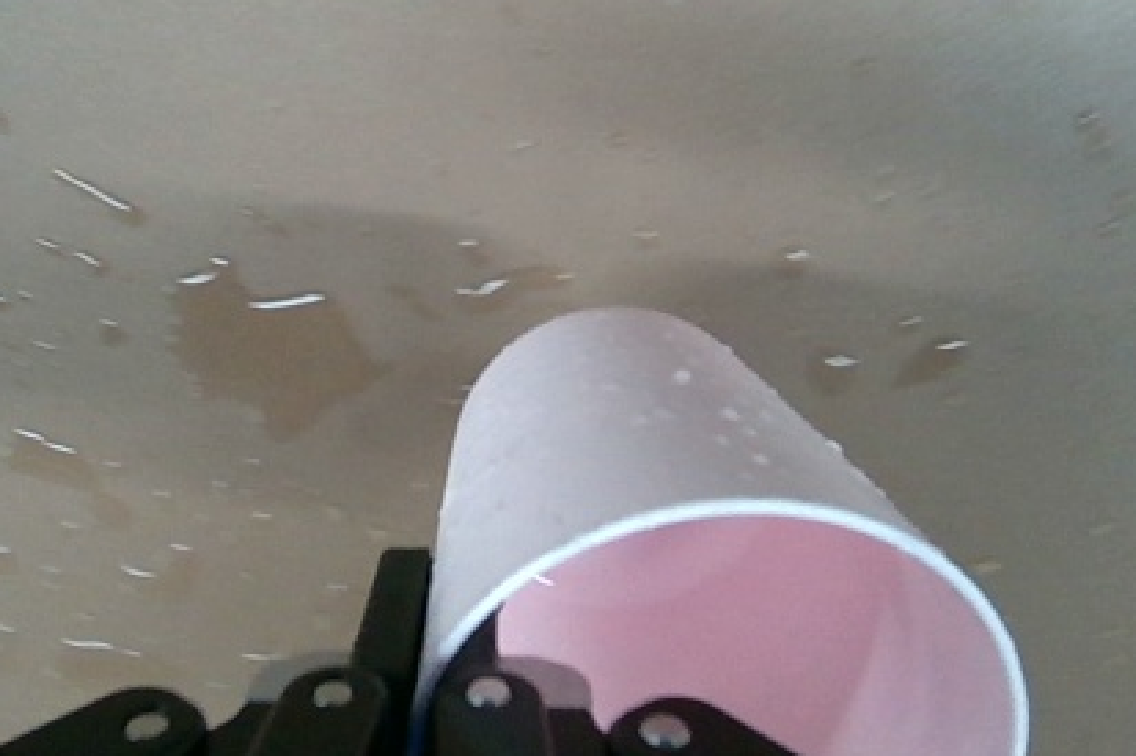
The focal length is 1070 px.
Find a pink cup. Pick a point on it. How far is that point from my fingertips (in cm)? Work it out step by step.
Where the fingertips would meet: at (436, 654), depth: about 16.4 cm
Pink cup: at (711, 584), depth: about 20.4 cm
Forward = object depth - fingertip depth = 20.4 - 16.4 = 4.0 cm
Right of the fingertips: about 5.0 cm
Down from the fingertips: about 0.2 cm
Total distance = sqrt(forward^2 + right^2 + down^2) = sqrt(4.0^2 + 5.0^2 + 0.2^2) = 6.4 cm
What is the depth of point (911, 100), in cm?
24.7
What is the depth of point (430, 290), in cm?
26.3
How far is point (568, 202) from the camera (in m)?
0.256
